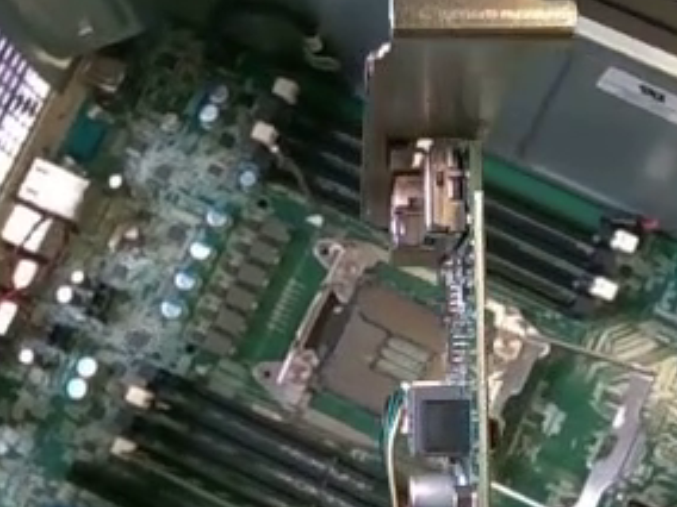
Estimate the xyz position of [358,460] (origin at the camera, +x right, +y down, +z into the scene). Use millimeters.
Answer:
(8, 82, 366)

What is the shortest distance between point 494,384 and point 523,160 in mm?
89

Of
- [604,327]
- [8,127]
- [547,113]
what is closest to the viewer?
[547,113]

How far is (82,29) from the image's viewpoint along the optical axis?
0.331 metres

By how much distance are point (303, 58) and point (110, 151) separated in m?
0.090

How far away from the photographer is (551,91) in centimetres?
30.3

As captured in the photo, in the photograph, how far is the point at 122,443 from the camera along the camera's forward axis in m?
0.352

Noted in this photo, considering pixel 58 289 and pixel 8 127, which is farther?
pixel 58 289

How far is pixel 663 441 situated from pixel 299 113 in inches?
7.75

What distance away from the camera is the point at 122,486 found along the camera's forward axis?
365 mm

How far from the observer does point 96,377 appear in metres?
0.379

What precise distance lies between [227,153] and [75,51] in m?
0.074

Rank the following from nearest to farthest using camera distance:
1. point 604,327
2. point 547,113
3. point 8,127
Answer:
1. point 547,113
2. point 8,127
3. point 604,327

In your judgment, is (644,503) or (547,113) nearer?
(547,113)

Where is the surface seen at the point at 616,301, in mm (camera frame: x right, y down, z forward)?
(111, 19, 375)

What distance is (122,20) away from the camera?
1.114ft

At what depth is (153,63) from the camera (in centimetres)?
40.4

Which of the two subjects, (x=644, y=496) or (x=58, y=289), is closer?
(x=644, y=496)

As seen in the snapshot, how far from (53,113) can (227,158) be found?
0.070m

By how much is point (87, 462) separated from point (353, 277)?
0.131 meters

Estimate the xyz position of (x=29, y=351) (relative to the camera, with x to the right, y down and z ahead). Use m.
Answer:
(-0.123, 0.039, 0.372)

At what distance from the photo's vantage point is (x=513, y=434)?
367mm

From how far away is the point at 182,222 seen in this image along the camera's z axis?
390 millimetres
